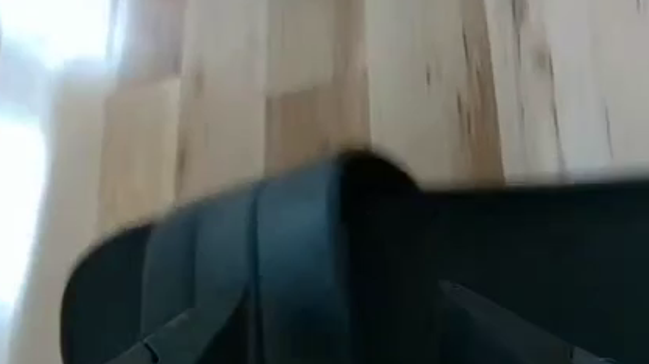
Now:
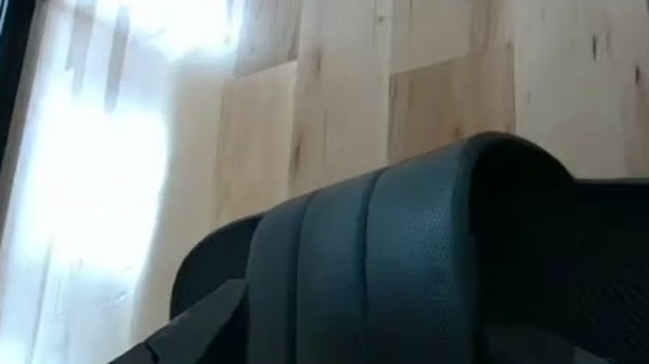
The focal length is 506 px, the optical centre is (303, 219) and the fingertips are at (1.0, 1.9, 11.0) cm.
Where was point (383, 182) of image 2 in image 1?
[268, 193]
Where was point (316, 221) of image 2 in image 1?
[210, 228]
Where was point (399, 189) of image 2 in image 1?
[283, 199]
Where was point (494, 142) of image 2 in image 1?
[357, 158]
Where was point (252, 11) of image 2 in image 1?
[134, 28]
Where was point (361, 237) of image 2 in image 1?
[253, 242]
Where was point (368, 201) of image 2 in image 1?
[255, 210]
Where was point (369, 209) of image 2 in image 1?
[258, 217]
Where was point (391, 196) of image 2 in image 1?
[277, 206]
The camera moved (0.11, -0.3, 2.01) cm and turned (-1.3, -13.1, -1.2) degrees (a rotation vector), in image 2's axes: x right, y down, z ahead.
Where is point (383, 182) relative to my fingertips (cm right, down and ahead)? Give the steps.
Same point in image 1: (268, 193)
Lens distortion: small
Corrected for the turn = (268, 193) rotated by (1.3, 13.1, 1.2) degrees = (385, 182)
Disparity in x = 385 - 383 = 2 px, too small to triangulate
Estimated depth ≈ 10.4 cm
Right of the camera = (x - centre x) * depth / focal length = (383 - 303) * 10.4 / 506 = 1.6 cm
Down from the camera = (y - centre y) * depth / focal length = (182 - 219) * 10.4 / 506 = -0.8 cm
From the fingertips = (right, down, depth) - fingertips = (1.6, -0.8, 10.4) - (1.0, 1.9, 11.0) = (0.6, -2.7, -0.6) cm
Is that point where the fingertips would close? no
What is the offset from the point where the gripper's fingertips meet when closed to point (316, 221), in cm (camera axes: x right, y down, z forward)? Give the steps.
Same point in image 1: (210, 228)
Lens distortion: small, but there's too little parallax to triangulate reliably
Estimated depth ≈ 11.2 cm
Right of the camera = (x - centre x) * depth / focal length = (316 - 303) * 11.2 / 506 = 0.3 cm
Down from the camera = (y - centre y) * depth / focal length = (221 - 219) * 11.2 / 506 = 0.0 cm
From the fingertips = (right, down, depth) - fingertips = (0.3, 0.0, 11.2) - (1.0, 1.9, 11.0) = (-0.7, -1.9, 0.2) cm
Is that point where the fingertips would close? maybe
